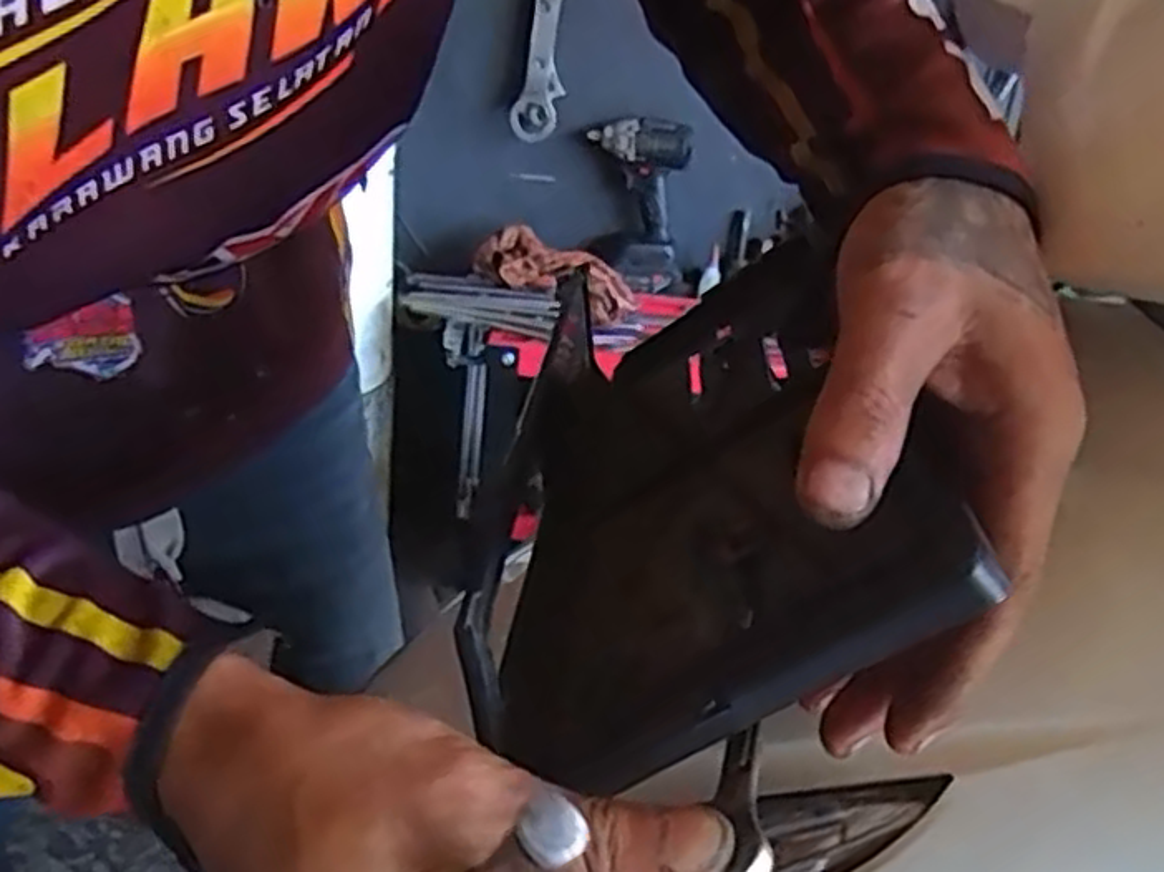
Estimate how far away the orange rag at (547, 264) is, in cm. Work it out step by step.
Opposite edges: (483, 242), (635, 308)
Actual size ≈ 22.6 cm
Apparent size = √((635 − 483)² + (308 − 242)²) = 166 px
Focal length ≈ 980 px
Depth = focal length × actual size / apparent size = 980 × 22.6 / 166 = 133.4 cm
